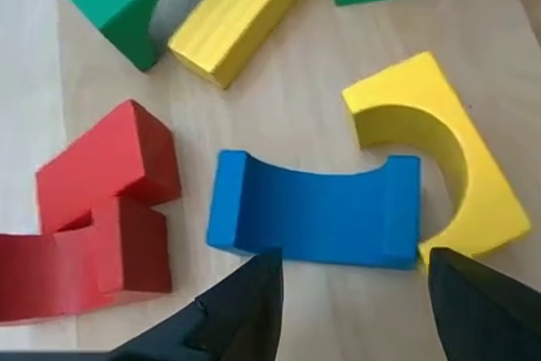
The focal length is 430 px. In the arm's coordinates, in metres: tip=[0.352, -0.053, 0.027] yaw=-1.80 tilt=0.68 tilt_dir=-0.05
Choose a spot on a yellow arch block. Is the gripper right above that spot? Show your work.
Yellow arch block: pixel (439, 156)
Going straight down, the gripper lands at: (362, 287)
Offset right in the picture ≈ 0.028 m
Offset up in the picture ≈ 0.040 m
Picture right, in the arm's axes = (cos(yaw), sin(yaw)) = (cos(-1.80), sin(-1.80)) = (-0.227, -0.974)
Picture up, in the arm's axes = (-sin(yaw), cos(yaw)) = (0.974, -0.227)
Move = offset right · picture right + offset up · picture up = 0.028 · (-0.227, -0.974) + 0.040 · (0.974, -0.227) = (0.033, -0.036) m
Goal = tip + move = (0.352, -0.053) + (0.033, -0.036) = (0.385, -0.089) m
Distance to move = √(0.033² + (-0.036)²) = 0.049 m
Lined up (within 0.02 m)? 0.049 ≥ 0.02, so no
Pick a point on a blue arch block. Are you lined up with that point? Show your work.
Blue arch block: pixel (314, 209)
Going straight down, the gripper lands at: (362, 287)
Offset right in the picture ≈ -0.014 m
Offset up in the picture ≈ 0.024 m
Picture right, in the arm's axes = (cos(yaw), sin(yaw)) = (cos(-1.80), sin(-1.80)) = (-0.227, -0.974)
Picture up, in the arm's axes = (-sin(yaw), cos(yaw)) = (0.974, -0.227)
Move = offset right · picture right + offset up · picture up = -0.014 · (-0.227, -0.974) + 0.024 · (0.974, -0.227) = (0.027, 0.008) m
Goal = tip + move = (0.352, -0.053) + (0.027, 0.008) = (0.379, -0.045) m
Distance to move = √(0.027² + 0.008²) = 0.028 m
Lined up (within 0.02 m)? 0.028 ≥ 0.02, so no
